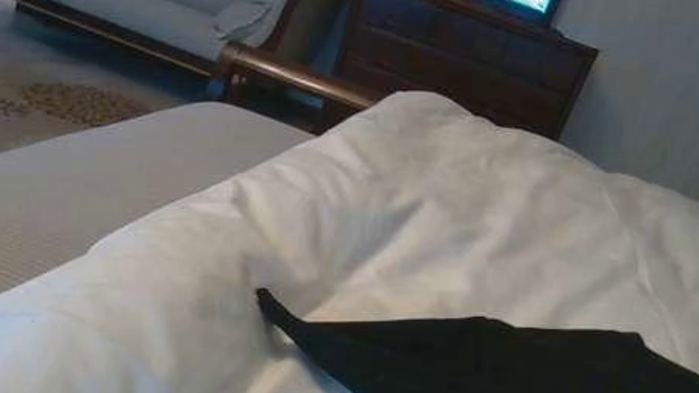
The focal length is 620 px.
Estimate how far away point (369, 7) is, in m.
2.879
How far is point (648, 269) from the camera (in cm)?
78.7
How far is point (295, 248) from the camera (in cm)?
51.3
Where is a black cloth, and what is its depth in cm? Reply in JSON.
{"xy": [456, 381], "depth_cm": 42.7}
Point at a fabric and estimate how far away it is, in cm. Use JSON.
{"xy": [417, 211], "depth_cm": 70.0}
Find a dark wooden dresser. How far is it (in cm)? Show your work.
Position in the image: (414, 38)
Endpoints: (348, 24), (581, 88)
Apparent span = √((581 - 348)² + (88 - 24)²) = 242 px
Real span ≈ 112.6 cm
Depth = focal length × real span / apparent span = 620 × 112.6 / 242 = 288.5 cm
